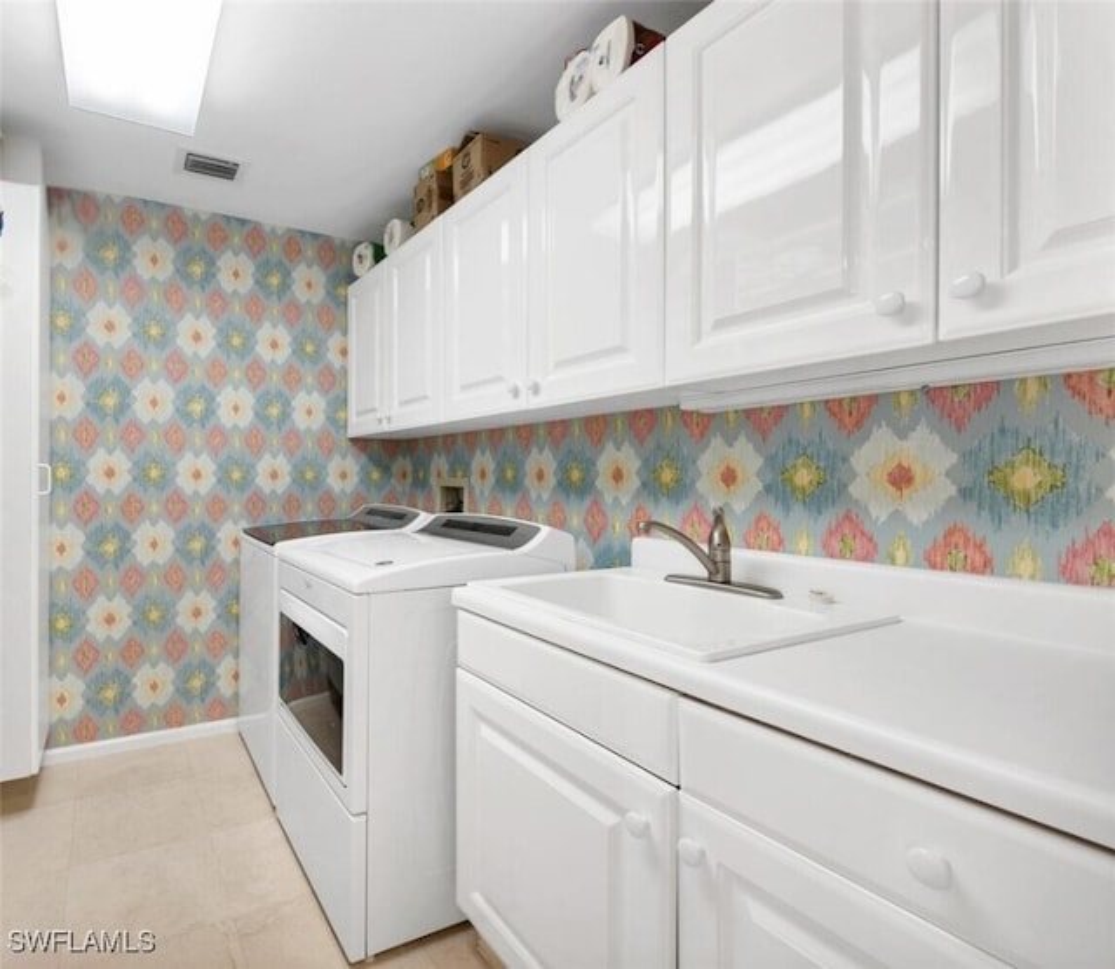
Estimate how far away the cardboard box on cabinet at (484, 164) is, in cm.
217.4
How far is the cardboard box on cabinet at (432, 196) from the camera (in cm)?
239.5
